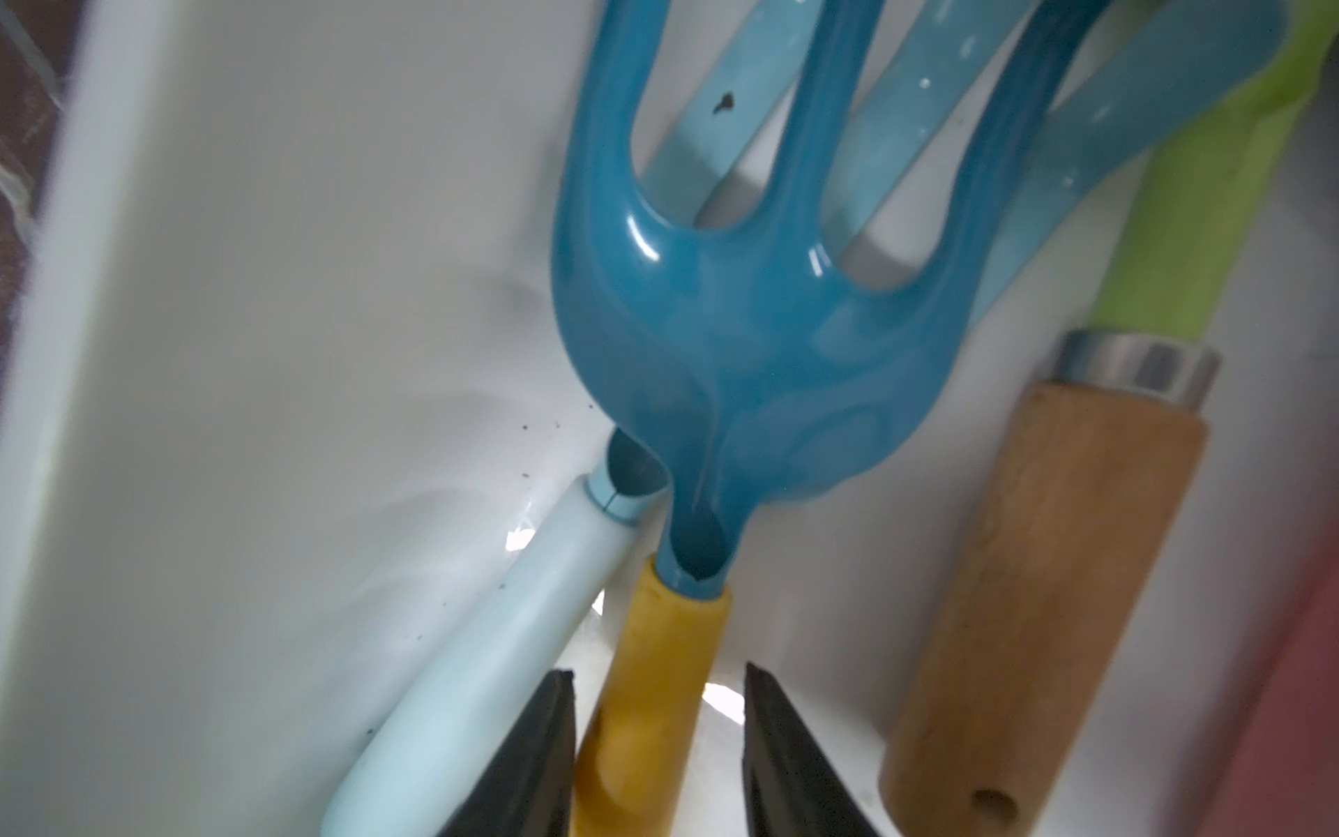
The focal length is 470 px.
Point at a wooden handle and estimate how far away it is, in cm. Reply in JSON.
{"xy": [639, 736], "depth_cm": 8.1}
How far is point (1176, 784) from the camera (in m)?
0.091
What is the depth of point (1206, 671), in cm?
8.7
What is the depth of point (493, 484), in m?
0.105
